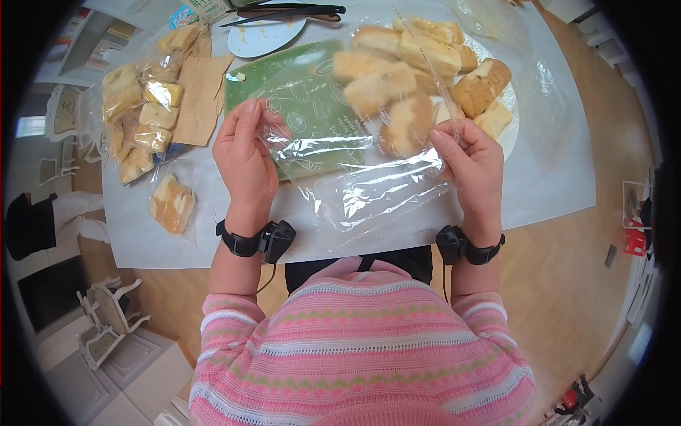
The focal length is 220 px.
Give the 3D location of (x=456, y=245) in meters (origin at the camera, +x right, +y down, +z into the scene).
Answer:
(0.159, 0.036, 0.260)

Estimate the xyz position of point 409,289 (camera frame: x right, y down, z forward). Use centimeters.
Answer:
(8.6, 8.5, 24.1)

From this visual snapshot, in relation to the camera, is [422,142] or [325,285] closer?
[422,142]

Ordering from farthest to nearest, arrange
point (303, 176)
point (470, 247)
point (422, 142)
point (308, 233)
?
1. point (308, 233)
2. point (470, 247)
3. point (303, 176)
4. point (422, 142)

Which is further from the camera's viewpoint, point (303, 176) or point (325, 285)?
point (325, 285)

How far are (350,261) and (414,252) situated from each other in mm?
189

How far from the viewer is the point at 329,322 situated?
0.210 meters

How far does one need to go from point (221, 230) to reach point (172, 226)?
0.224 metres

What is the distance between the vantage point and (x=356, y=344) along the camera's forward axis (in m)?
0.185

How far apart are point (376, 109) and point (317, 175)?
12.6cm

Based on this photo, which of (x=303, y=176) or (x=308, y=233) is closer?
(x=303, y=176)

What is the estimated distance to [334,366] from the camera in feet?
0.543

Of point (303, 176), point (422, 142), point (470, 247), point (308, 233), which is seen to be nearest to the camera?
point (422, 142)

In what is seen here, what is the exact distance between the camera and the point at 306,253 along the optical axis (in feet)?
1.213

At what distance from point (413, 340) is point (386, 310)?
4.8 centimetres

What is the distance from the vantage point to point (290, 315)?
0.224 metres

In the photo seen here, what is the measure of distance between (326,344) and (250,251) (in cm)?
15.8

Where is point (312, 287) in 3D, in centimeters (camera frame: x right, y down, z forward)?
(-3.2, 8.5, 25.6)

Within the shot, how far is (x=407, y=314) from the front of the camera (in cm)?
21.3

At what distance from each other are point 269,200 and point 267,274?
1.013 m

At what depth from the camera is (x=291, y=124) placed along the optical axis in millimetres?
206

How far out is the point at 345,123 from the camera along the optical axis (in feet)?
0.674

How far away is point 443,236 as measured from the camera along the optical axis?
0.874 ft
